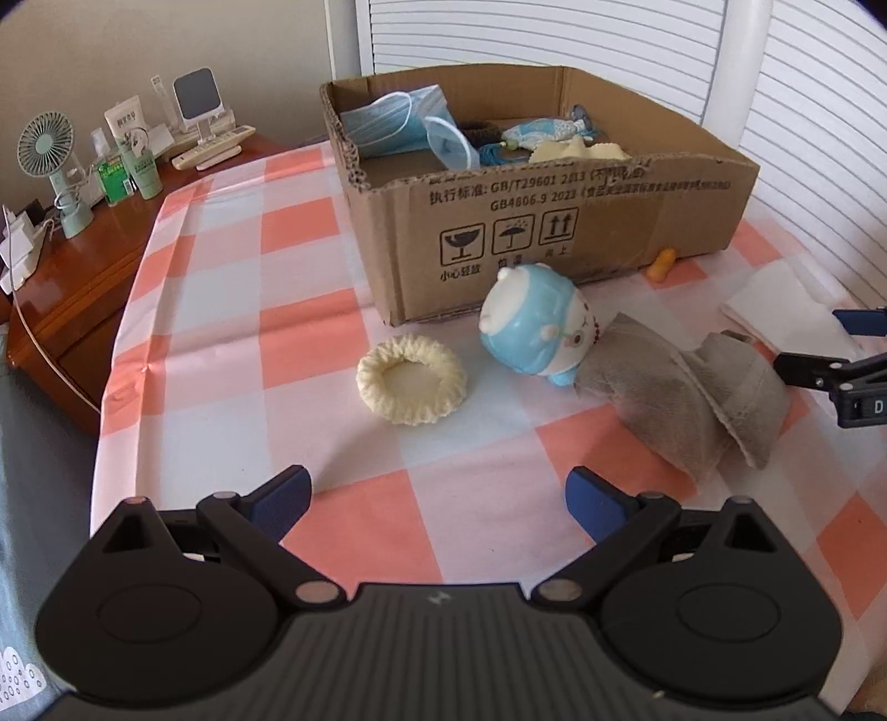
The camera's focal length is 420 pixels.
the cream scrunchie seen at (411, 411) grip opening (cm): 4
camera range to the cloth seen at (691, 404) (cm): 14
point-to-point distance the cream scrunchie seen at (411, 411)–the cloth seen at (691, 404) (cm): 11
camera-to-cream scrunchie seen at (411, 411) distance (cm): 16
